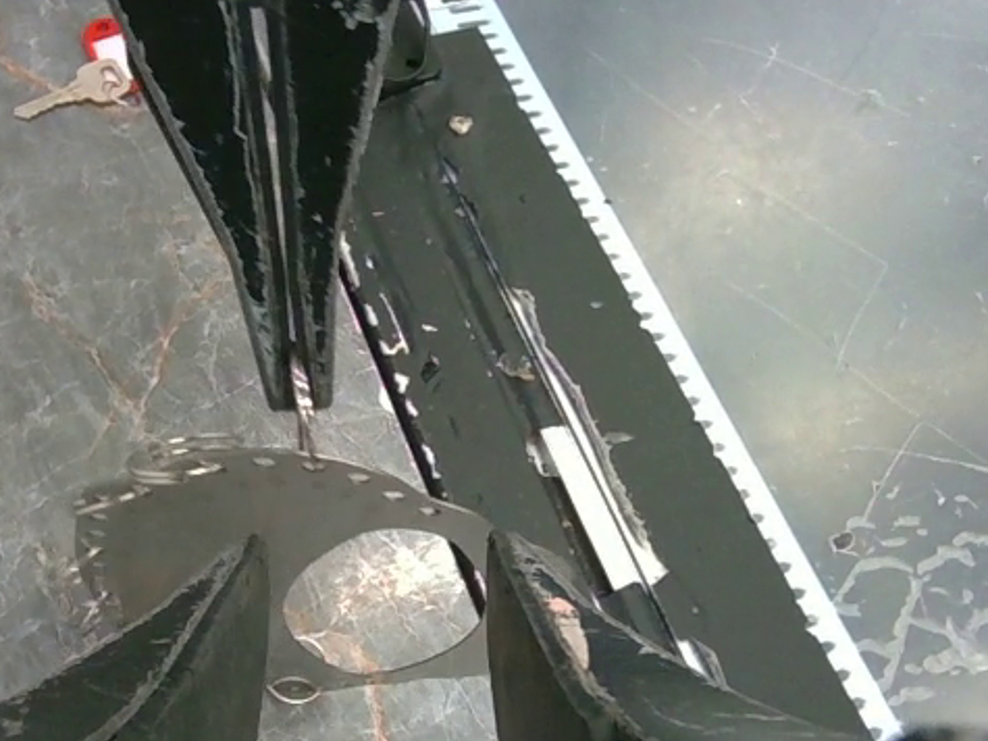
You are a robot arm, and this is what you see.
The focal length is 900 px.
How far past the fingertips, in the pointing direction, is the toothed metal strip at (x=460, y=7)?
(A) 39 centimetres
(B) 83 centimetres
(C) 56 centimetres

A

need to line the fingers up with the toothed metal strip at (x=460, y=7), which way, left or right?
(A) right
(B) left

A

